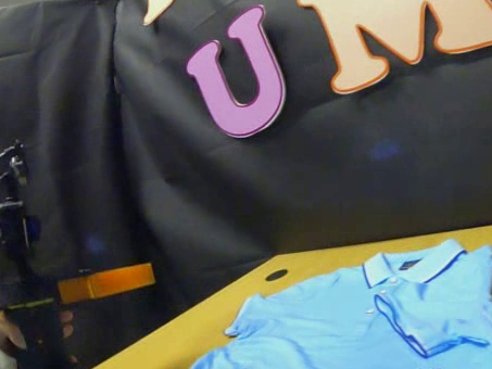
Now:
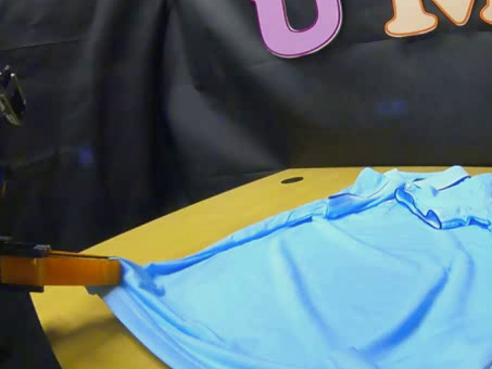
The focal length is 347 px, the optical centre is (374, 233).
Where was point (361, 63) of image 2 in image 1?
[319, 130]
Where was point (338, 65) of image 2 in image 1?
[296, 137]
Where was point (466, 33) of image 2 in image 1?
[425, 70]
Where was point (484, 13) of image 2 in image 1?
[439, 41]
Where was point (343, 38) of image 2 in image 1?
[292, 105]
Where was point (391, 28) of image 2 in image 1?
[339, 84]
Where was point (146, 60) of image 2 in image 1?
[106, 161]
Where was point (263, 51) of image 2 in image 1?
[216, 134]
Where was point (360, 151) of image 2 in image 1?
[347, 228]
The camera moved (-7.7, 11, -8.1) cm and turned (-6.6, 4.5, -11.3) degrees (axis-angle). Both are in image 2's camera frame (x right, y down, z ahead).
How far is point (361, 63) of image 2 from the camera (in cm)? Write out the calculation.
Same point in image 1: (319, 130)
Lens distortion: too large to triangulate
Depth by eye: about 71.3 cm
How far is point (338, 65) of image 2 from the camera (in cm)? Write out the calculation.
Same point in image 1: (296, 137)
Lens distortion: too large to triangulate
Depth by eye: about 73.2 cm
